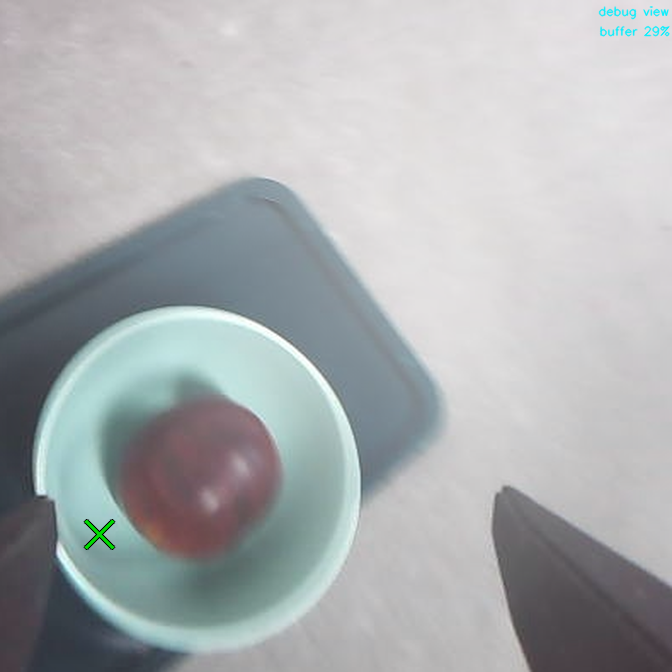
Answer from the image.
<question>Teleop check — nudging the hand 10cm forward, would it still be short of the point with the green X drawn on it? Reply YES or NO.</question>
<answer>YES</answer>
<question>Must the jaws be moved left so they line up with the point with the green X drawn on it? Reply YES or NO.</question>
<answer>YES</answer>
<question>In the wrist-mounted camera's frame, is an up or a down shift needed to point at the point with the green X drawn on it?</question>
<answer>Down</answer>
